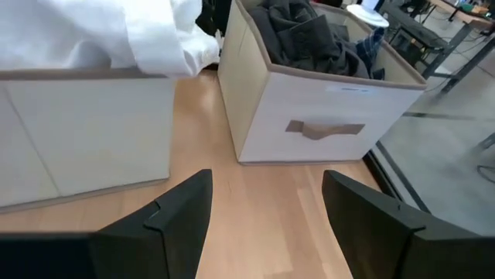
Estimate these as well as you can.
For a straight-on approach to the white fabric at (60, 33), shift the end effector 0.188 meters to the left and 0.066 meters up.
The cloth at (308, 46) is positioned to the gripper's right.
Looking through the camera, the cloth at (308, 46) is about 0.436 meters away.
Measured along the approach axis, the fingertips are short of the white fabric at (60, 33) by 0.159 meters.
